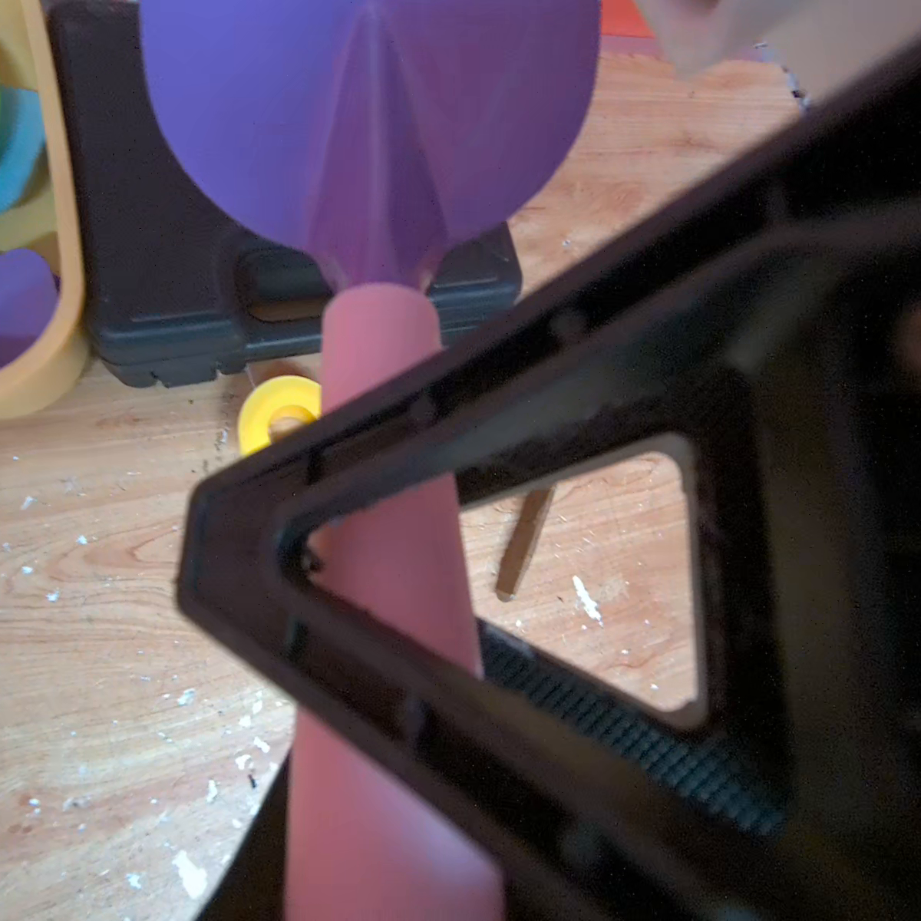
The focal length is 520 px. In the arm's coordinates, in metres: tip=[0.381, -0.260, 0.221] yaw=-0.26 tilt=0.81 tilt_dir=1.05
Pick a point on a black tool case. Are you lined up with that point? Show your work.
Black tool case: at (163, 238)
Spot straight below the gripper: (292, 659)
Offset right in the image ≈ -0.077 m
Offset up in the image ≈ 0.182 m
Image right, in the arm's axes = (cos(yaw), sin(yaw)) = (cos(-0.26), sin(-0.26)) = (0.966, -0.257)
Image up, in the arm's axes = (-sin(yaw), cos(yaw)) = (0.257, 0.966)
Move = offset right × image right + offset up × image up = -0.077 × (0.966, -0.257) + 0.182 × (0.257, 0.966) = (-0.028, 0.196) m
New position = tip + move = (0.381, -0.260) + (-0.028, 0.196) = (0.353, -0.064) m
Length of the move = √((-0.028)² + 0.196²) = 0.198 m
Lined up (within 0.02 m)? 0.198 ≥ 0.02, so no
